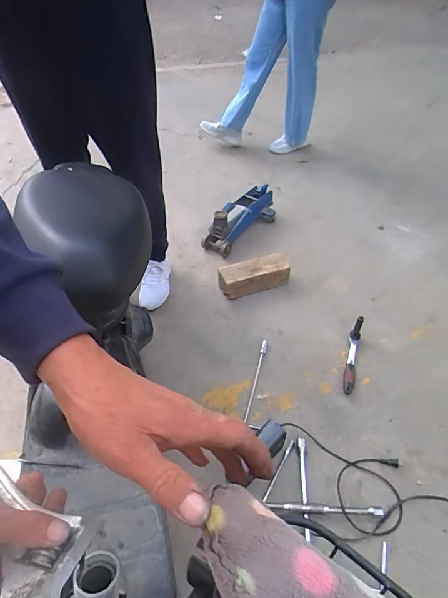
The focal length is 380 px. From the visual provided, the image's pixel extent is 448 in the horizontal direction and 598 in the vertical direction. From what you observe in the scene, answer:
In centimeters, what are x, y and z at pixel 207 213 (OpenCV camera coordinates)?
(-7.4, -37.5, 166.4)

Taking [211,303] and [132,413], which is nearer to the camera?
[132,413]

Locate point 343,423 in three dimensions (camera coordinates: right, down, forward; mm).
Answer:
(328, 341, 1037)

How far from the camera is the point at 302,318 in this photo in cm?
128.7

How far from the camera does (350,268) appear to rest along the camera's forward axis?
1451mm

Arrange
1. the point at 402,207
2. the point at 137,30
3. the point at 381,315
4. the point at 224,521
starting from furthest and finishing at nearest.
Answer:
the point at 402,207 > the point at 381,315 > the point at 137,30 > the point at 224,521

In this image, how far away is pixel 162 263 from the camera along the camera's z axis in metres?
1.335

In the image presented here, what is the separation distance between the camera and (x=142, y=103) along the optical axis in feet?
3.199

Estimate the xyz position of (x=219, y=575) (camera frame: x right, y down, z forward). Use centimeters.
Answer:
(-0.2, 14.6, 19.9)

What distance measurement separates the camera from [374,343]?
1.211 metres

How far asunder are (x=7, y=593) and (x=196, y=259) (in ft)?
4.266

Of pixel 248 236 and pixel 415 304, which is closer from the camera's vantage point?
pixel 415 304

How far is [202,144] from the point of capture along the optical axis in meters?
2.134

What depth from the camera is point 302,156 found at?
2079 millimetres

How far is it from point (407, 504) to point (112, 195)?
0.942m

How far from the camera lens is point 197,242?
5.144ft

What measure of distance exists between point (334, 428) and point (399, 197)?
3.495ft

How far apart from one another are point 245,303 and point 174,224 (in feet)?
1.887

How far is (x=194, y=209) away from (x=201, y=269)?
0.394m

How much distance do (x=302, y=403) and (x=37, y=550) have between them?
88.6 cm

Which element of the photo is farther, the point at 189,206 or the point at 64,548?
the point at 189,206

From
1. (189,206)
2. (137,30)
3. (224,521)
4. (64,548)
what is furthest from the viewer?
(189,206)

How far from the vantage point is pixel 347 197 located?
1657 mm
